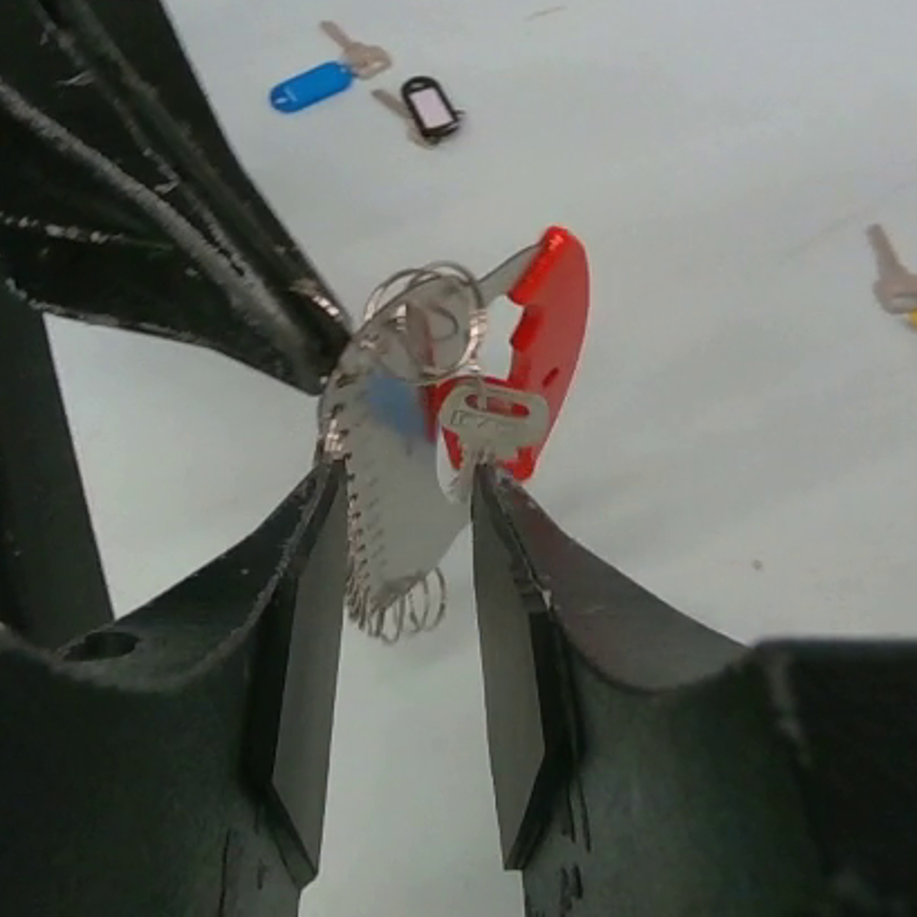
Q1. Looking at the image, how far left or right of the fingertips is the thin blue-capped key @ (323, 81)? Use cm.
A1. Close to 4.9cm left.

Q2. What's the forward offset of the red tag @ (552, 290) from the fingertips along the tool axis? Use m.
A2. Something like 0.070m.

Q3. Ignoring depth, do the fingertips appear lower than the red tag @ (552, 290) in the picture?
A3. Yes.

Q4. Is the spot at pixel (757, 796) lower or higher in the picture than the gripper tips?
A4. In the picture, the spot at pixel (757, 796) appears lower than the gripper tips.

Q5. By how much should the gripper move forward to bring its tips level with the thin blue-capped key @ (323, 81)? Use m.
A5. 0.348m more.

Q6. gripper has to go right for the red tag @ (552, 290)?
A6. Yes.

